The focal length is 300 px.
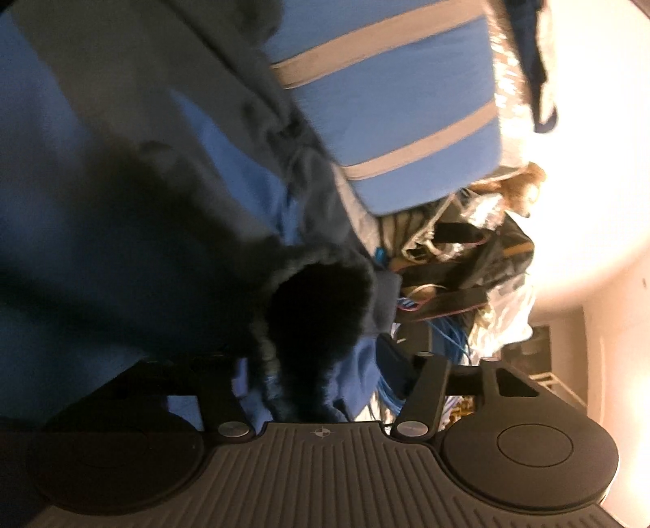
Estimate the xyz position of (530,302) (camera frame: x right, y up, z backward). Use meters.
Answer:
(0.796, -0.128, -0.945)

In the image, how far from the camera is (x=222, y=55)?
0.209m

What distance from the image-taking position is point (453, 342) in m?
0.656

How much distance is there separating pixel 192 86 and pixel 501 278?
3.834ft

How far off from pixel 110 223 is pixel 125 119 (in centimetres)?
5.8

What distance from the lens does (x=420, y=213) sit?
63.2cm

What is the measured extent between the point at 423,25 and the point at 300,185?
265 millimetres

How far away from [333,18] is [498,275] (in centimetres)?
106.9

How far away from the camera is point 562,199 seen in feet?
3.703

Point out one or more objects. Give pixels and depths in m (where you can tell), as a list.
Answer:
- cuff [320,308]
- teddy bear [524,191]: 0.815 m

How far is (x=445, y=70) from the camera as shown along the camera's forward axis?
32.6cm

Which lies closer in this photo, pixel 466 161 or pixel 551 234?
pixel 466 161

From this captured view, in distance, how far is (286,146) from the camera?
0.320 metres

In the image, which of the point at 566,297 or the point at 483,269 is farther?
the point at 566,297

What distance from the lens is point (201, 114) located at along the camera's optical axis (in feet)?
0.664

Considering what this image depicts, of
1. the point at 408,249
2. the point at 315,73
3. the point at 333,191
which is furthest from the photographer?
the point at 408,249

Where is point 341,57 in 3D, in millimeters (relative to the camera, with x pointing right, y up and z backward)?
(22, 256, -296)

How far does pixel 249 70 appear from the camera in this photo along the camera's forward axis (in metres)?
0.239
